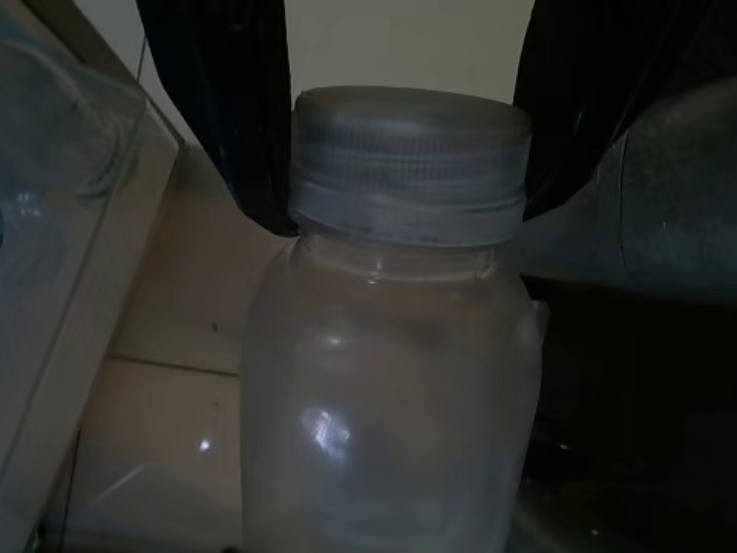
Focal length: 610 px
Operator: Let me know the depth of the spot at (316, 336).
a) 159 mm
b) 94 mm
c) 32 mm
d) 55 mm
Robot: b
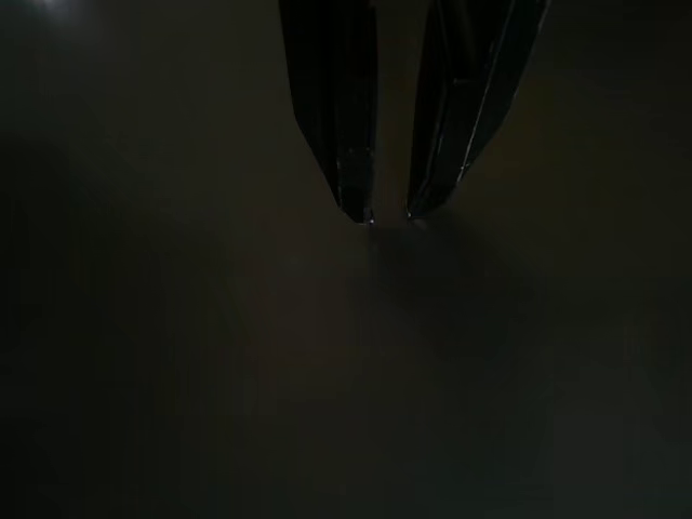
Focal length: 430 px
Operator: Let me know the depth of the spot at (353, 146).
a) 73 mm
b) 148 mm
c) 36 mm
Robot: a
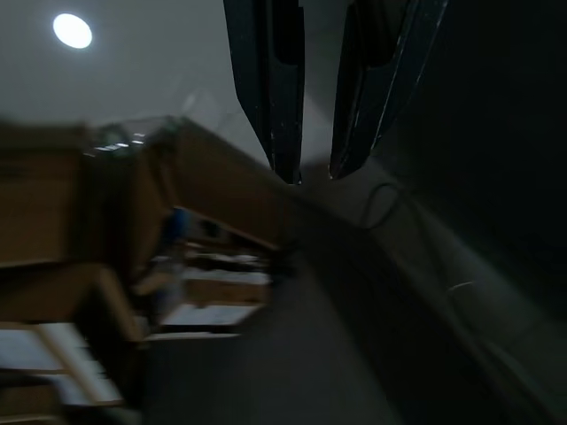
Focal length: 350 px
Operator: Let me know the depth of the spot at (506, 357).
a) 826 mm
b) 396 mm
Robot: a
